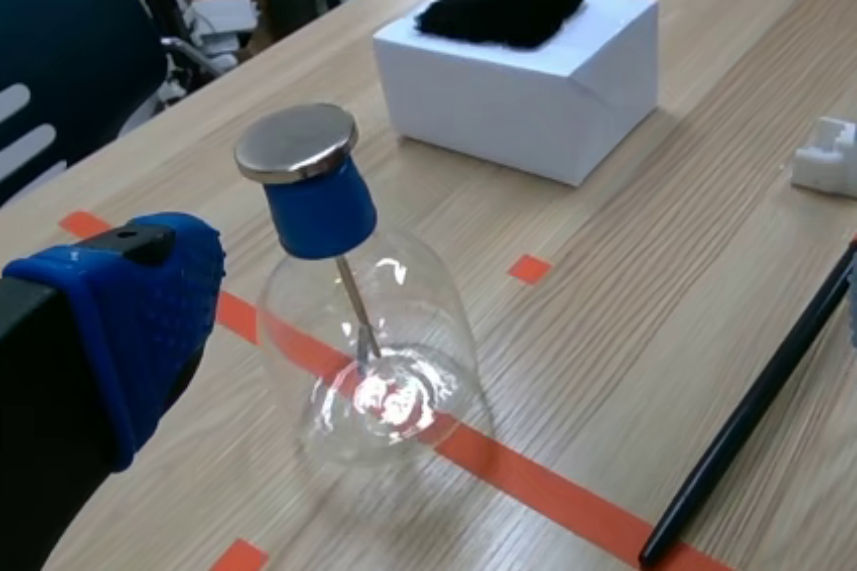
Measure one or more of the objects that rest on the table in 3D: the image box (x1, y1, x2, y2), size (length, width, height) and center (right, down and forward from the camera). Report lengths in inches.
clear glass bottle: [236, 105, 482, 464]; [3.0, 2.6, 6.1]; [-1.2, 0.5, 13.1] in

